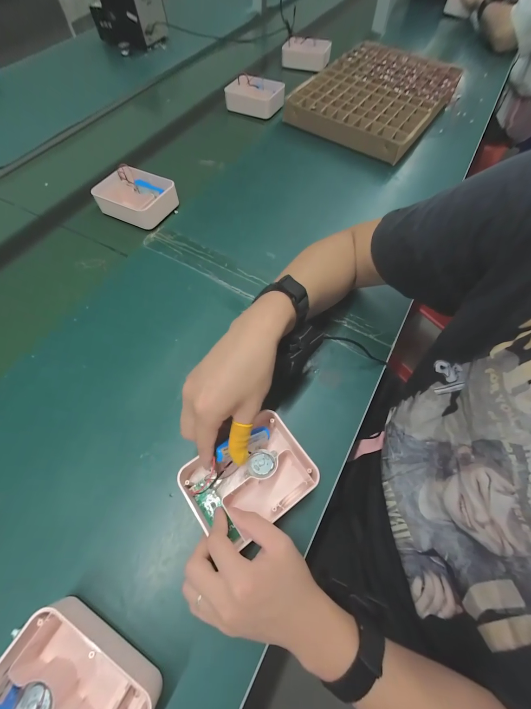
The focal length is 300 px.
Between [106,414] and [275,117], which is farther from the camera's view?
[275,117]

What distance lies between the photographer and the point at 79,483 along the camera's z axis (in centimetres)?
34.4

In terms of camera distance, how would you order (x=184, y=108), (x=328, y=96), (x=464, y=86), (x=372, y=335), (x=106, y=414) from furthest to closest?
(x=184, y=108)
(x=464, y=86)
(x=328, y=96)
(x=372, y=335)
(x=106, y=414)

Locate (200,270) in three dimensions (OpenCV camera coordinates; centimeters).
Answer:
(-10.7, -13.8, 49.5)

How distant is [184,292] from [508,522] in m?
0.463

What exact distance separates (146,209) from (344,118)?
0.460 metres

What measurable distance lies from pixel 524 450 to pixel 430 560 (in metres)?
0.195

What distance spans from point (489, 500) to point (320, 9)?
6.742ft

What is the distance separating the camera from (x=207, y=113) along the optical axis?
72.3 cm

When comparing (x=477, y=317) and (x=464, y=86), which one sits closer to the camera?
(x=477, y=317)

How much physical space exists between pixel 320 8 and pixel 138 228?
5.473 feet

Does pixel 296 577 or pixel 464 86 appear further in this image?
pixel 464 86

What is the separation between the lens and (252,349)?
28.8 cm

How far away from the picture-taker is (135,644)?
282mm

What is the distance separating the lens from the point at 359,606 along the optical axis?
0.302 m

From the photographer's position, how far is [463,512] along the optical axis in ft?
1.076

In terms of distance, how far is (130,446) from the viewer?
1.202ft

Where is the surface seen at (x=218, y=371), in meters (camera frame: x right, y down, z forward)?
(-0.043, 0.015, 0.274)

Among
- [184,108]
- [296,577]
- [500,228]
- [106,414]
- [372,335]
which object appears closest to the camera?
[500,228]

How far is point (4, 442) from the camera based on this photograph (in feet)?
1.183

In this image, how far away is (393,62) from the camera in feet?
2.503

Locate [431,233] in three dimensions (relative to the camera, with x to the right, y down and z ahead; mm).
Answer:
(164, -119, 299)

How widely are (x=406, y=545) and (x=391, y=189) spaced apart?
67.1cm
